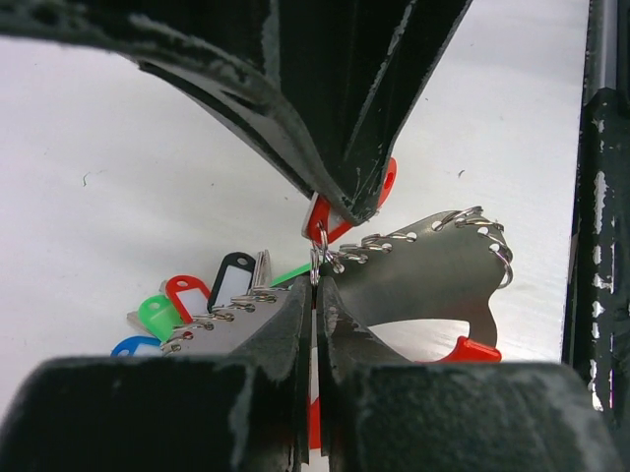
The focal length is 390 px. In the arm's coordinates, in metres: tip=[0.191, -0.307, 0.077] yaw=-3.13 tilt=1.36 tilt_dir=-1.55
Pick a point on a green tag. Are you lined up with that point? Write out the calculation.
Green tag: at (158, 315)
Going straight down, the gripper lands at: (314, 284)
Error right in the picture ≈ -0.089 m
Error up in the picture ≈ 0.007 m (measured parallel to the ground, though from here the point appears below the landing spot)
Picture right, in the arm's axes = (cos(yaw), sin(yaw)) = (cos(-3.13), sin(-3.13)) = (-1.000, -0.012)
Picture up, in the arm's axes = (-sin(yaw), cos(yaw)) = (0.012, -1.000)
Move = error right · picture right + error up · picture up = -0.089 · (-1.000, -0.012) + 0.007 · (0.012, -1.000) = (0.089, -0.006) m
Goal = tip + move = (0.191, -0.307) + (0.089, -0.006) = (0.280, -0.313) m
Length of the move = √(0.089² + (-0.006)²) = 0.089 m
Lined up (within 0.02 m)? 0.089 ≥ 0.02, so no
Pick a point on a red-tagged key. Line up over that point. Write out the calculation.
Red-tagged key: at (320, 211)
Going straight down, the gripper lands at: (314, 284)
Error right in the picture ≈ 0.005 m
Error up in the picture ≈ 0.008 m
Picture right, in the arm's axes = (cos(yaw), sin(yaw)) = (cos(-3.13), sin(-3.13)) = (-1.000, -0.012)
Picture up, in the arm's axes = (-sin(yaw), cos(yaw)) = (0.012, -1.000)
Move = error right · picture right + error up · picture up = 0.005 · (-1.000, -0.012) + 0.008 · (0.012, -1.000) = (-0.005, -0.008) m
Goal = tip + move = (0.191, -0.307) + (-0.005, -0.008) = (0.186, -0.315) m
Length of the move = √((-0.005)² + (-0.008)²) = 0.009 m
Lined up to begin with (within 0.02 m)? 0.009 < 0.02, so yes
